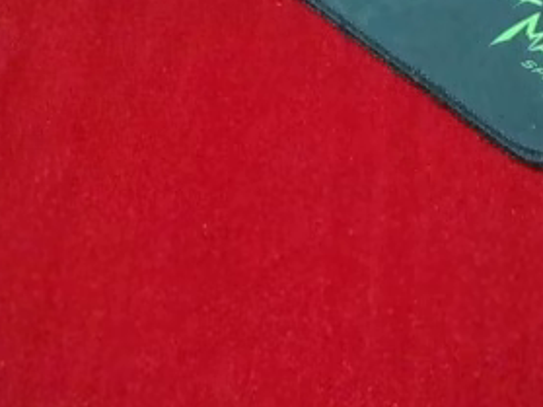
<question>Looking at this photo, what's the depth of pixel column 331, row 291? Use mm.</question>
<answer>378</answer>
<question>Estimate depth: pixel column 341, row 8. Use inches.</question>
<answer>17.0</answer>
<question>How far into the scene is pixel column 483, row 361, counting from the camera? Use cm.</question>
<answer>36.3</answer>
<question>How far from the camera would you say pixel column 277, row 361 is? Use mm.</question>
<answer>368</answer>
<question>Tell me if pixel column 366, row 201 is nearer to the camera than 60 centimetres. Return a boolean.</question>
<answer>true</answer>
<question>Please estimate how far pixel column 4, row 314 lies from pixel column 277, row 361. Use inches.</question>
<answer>3.5</answer>
